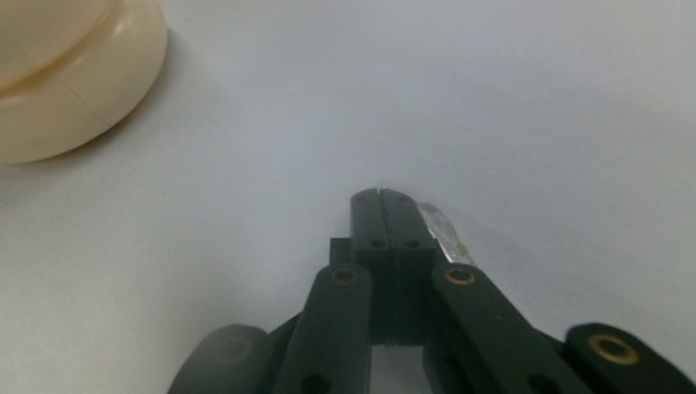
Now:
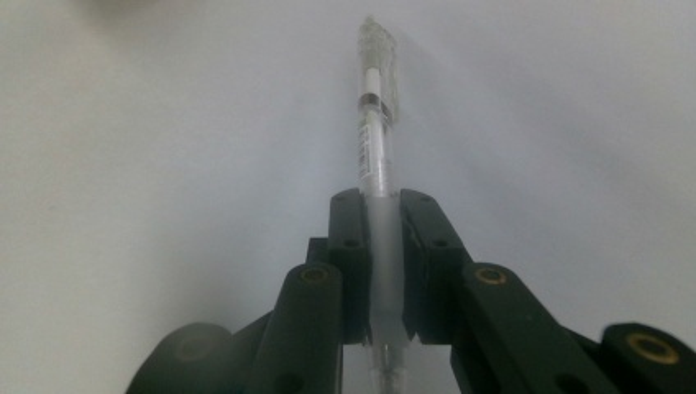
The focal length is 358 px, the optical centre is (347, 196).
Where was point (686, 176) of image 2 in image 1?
out of view
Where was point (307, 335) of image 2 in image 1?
on the gripper
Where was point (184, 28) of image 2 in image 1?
[95, 222]
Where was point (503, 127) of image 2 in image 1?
[665, 330]
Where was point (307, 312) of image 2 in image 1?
on the gripper
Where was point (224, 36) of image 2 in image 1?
[157, 228]
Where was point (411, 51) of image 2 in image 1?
[461, 214]
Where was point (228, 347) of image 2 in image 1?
on the gripper
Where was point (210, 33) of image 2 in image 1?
[136, 225]
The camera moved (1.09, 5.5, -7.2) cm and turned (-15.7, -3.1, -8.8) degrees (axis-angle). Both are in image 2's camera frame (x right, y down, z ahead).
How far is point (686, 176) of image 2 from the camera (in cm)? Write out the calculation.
Same point in image 1: out of view, so can't triangulate
Depth by eye ≈ 15.6 cm
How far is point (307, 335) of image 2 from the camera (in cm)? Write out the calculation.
Same point in image 1: it moves with the camera, so can't triangulate
Depth by eye ≈ 5.5 cm
